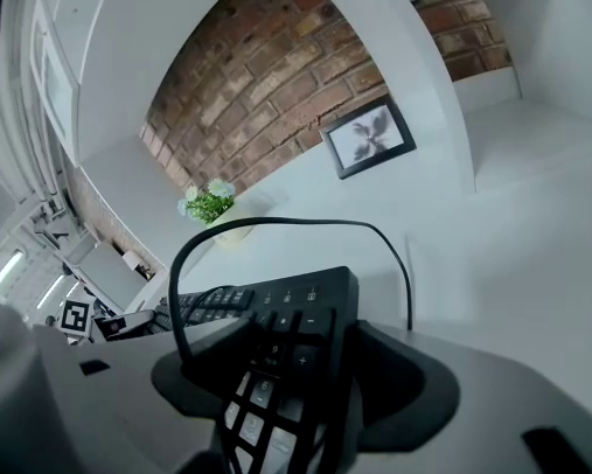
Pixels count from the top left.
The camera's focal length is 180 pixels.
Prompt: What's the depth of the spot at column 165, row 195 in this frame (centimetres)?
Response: 54.1 centimetres.

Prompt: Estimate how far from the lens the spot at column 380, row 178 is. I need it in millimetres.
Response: 265 millimetres.

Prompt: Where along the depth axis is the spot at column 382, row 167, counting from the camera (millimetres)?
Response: 286 millimetres.

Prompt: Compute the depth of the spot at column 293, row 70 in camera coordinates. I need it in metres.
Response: 0.319 metres.

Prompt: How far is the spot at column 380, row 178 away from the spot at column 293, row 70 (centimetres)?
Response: 32.9 centimetres.

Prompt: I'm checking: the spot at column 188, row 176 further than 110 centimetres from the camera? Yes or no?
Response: No.

